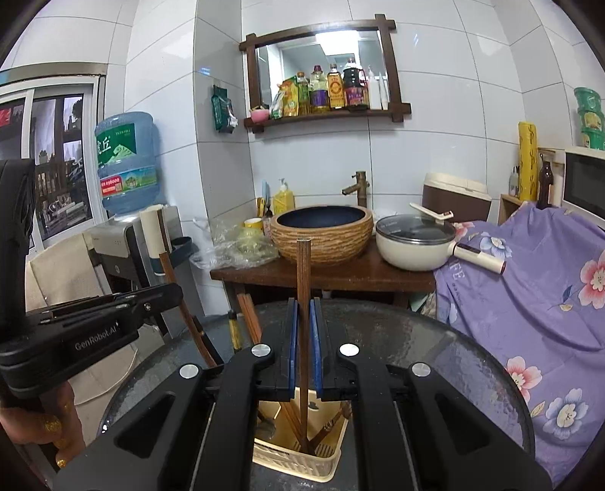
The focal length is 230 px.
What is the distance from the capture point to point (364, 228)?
0.76m

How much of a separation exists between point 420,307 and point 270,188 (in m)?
0.88

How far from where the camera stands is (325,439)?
19.1cm

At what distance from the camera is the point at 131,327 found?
0.08 metres

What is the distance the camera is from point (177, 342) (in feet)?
1.56

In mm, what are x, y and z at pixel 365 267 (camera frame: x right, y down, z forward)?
(210, 73, 756)

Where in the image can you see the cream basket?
(299,460)

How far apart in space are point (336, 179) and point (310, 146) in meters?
0.20

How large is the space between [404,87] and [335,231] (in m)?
0.76

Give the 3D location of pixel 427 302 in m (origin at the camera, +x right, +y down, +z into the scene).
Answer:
(0.392, 0.179, 0.645)

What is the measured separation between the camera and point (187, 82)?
647 millimetres

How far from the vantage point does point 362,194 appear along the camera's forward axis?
0.97 metres

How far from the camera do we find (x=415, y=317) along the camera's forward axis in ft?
1.63

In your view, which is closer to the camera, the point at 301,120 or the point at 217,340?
the point at 217,340

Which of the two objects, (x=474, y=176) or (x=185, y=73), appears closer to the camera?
(x=185, y=73)

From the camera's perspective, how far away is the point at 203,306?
1033 mm

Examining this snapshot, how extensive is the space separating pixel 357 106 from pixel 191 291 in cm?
106.6
